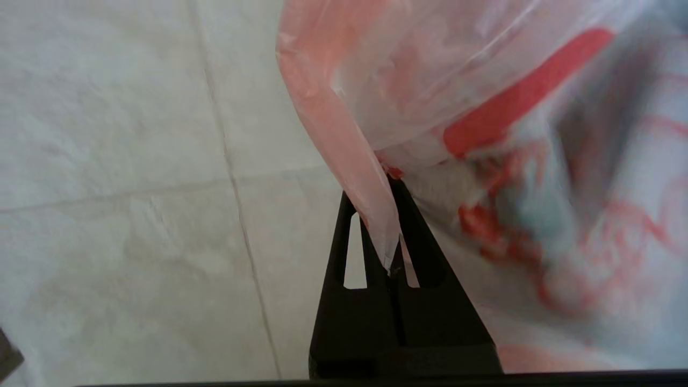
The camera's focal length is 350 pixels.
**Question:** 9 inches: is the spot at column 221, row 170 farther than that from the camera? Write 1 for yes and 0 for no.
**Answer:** 1

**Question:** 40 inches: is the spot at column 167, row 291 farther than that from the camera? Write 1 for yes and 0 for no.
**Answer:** 0

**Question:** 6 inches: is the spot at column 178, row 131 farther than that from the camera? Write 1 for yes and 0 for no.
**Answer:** 1

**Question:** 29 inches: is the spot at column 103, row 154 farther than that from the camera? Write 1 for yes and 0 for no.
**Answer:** 0

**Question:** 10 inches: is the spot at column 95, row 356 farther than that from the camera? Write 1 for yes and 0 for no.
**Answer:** 1

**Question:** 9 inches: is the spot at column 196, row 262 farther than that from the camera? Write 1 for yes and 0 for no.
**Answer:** 1

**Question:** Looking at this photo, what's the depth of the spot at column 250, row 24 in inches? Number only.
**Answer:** 12.1

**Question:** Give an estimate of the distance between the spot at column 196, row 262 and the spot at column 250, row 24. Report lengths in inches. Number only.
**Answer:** 9.9

